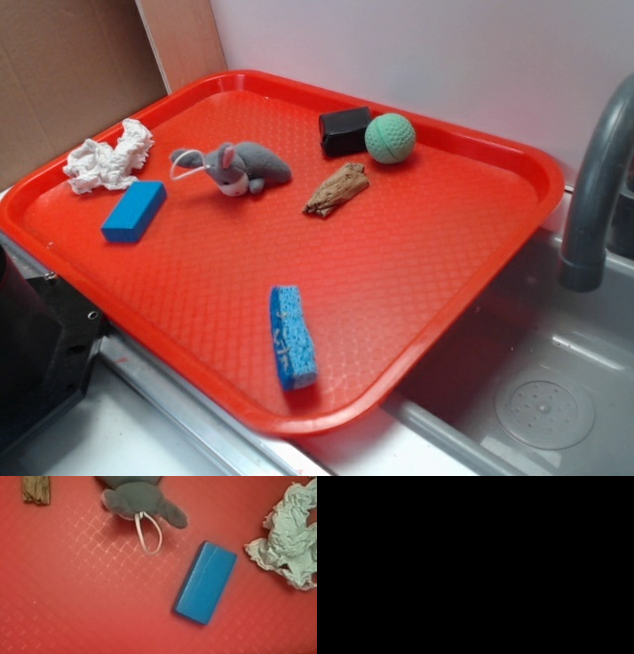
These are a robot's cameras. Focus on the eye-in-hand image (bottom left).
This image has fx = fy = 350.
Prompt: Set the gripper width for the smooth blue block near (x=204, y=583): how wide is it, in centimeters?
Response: 3.1

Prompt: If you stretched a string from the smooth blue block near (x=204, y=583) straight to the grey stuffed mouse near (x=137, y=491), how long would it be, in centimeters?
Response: 8.5

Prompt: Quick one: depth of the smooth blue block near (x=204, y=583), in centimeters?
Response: 27.0

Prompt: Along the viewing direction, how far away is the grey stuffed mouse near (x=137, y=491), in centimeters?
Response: 25.0

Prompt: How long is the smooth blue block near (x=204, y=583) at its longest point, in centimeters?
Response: 6.0

